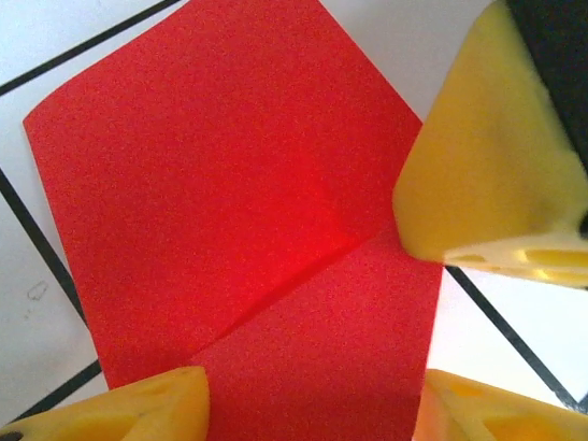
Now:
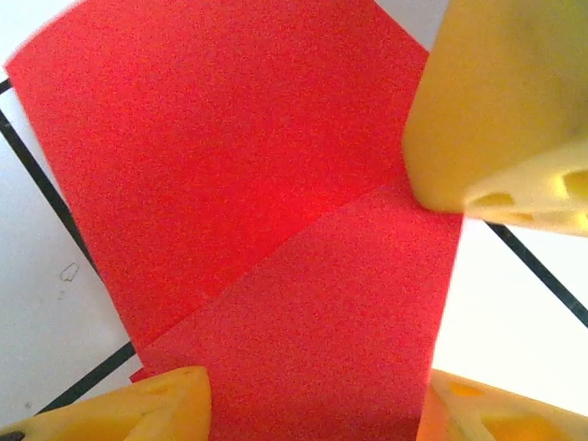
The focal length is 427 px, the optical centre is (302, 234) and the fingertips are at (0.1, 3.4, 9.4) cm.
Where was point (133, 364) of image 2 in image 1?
[99, 381]
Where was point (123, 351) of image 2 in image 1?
[89, 369]
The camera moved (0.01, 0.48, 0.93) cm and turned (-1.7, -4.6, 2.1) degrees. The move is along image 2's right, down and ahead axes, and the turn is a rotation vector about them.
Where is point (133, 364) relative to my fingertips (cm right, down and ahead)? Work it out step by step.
Match in image 1: (99, 381)
Lens distortion: small
With the camera's turn undone = (99, 381) rotated by (1.7, 4.6, -2.1) degrees = (146, 369)
Shift in x = 146 − 133 = 13 px
Pixels from centre = 146 − 302 = -156 px
Depth = (focal length × move right − pixels from centre × move ahead) / shift = (427 × 0.01 − (-156) × 0.93) / 13 = (4.27 − (-145.08)) / 13 = 149.35 / 13 = 11.5 cm
Right of the camera = (x − centre x) × depth / focal length = (133 − 302) × 11.5 / 427 = -4.6 cm
Down from the camera = (y − centre y) × depth / focal length = (364 − 234) × 11.5 / 427 = 3.5 cm
From the fingertips = (right, down, depth) − fingertips = (-4.6, 3.5, 11.5) − (0.1, 3.4, 9.4) = (-4.7, 0.1, 2.1) cm
Between the fingers? no
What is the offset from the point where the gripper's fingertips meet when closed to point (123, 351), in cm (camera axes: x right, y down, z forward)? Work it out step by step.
Match in image 1: (89, 369)
Lens distortion: small
With the camera's turn undone = (89, 369) rotated by (1.7, 4.6, -2.1) degrees = (136, 357)
Shift in x = 136 − 123 = 13 px
Pixels from centre = 136 − 302 = -166 px
Depth = (focal length × move right − pixels from centre × move ahead) / shift = (427 × 0.01 − (-166) × 0.93) / 13 = (4.27 − (-154.38)) / 13 = 158.65 / 13 = 12.2 cm
Right of the camera = (x − centre x) × depth / focal length = (123 − 302) × 12.2 / 427 = -5.1 cm
Down from the camera = (y − centre y) × depth / focal length = (351 − 234) × 12.2 / 427 = 3.3 cm
From the fingertips = (right, down, depth) − fingertips = (-5.1, 3.3, 12.2) − (0.1, 3.4, 9.4) = (-5.2, -0.1, 2.8) cm
Between the fingers? no
